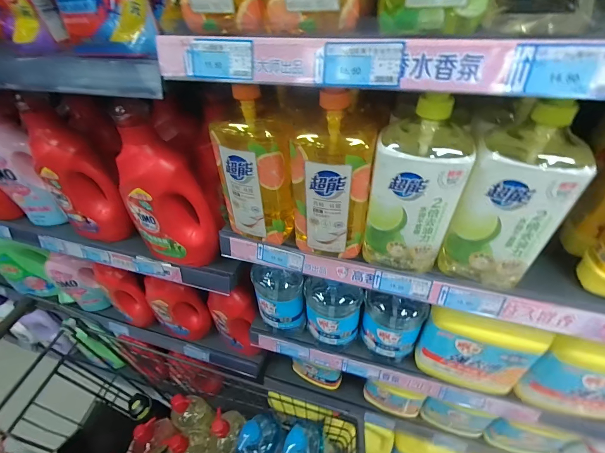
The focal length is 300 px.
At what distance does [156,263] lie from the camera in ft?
2.168

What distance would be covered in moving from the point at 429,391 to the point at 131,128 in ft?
2.525

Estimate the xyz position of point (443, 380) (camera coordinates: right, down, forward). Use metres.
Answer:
(0.290, 0.317, 0.624)

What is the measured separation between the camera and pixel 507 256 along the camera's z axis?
381mm

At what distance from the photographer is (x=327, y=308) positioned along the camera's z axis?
0.634 m

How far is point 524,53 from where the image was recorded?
0.251 m

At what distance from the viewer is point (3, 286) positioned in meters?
1.006

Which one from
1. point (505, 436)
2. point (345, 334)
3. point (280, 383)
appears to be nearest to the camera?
point (345, 334)

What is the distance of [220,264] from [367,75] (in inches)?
18.21

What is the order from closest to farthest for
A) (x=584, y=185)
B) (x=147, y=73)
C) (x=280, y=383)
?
(x=584, y=185) < (x=147, y=73) < (x=280, y=383)

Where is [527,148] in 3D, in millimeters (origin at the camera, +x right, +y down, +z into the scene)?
(247, -86, 333)

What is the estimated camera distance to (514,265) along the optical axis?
0.385 meters

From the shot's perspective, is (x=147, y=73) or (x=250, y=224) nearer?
(x=147, y=73)

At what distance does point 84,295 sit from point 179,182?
703mm

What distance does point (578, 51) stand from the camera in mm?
241

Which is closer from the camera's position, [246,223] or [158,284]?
[246,223]

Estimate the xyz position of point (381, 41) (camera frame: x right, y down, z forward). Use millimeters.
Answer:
(72, -170, 277)

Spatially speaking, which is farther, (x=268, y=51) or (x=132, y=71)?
(x=132, y=71)

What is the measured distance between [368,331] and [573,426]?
444 mm

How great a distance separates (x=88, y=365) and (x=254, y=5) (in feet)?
2.812

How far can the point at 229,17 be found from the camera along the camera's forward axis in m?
0.309

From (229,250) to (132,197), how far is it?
196mm

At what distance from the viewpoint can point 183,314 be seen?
875 millimetres
